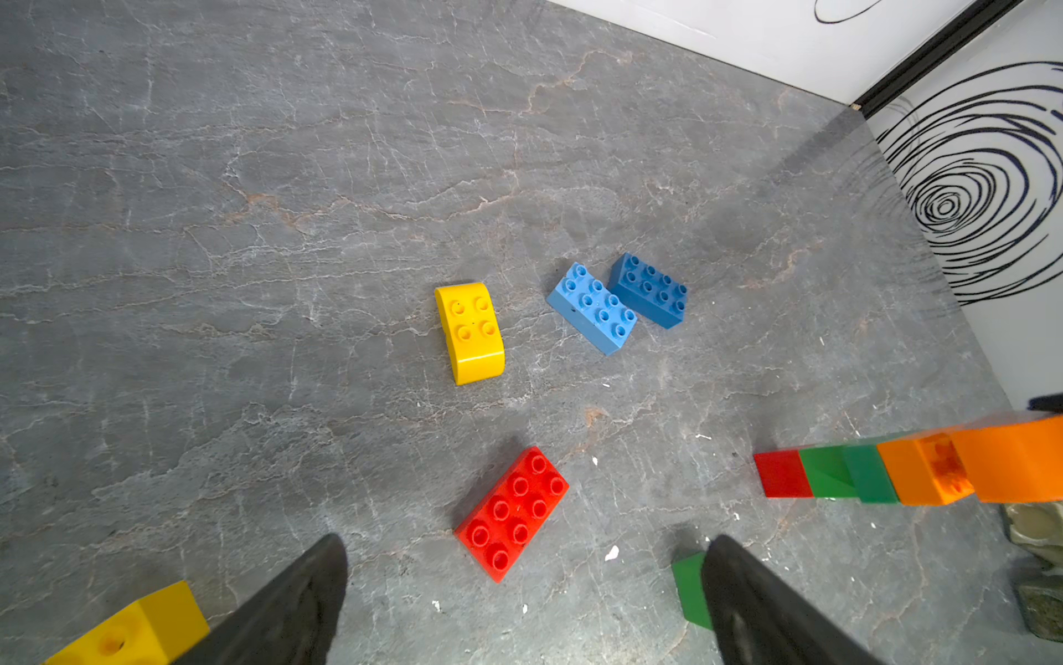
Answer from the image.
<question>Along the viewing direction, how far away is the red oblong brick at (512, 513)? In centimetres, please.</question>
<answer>20.8 cm</answer>
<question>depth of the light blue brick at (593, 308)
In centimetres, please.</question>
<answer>27.5 cm</answer>
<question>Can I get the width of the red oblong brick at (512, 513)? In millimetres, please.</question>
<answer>34 mm</answer>
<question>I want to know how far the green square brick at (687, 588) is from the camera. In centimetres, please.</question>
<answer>23.9 cm</answer>
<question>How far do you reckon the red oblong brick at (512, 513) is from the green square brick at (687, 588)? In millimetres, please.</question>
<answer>130 mm</answer>
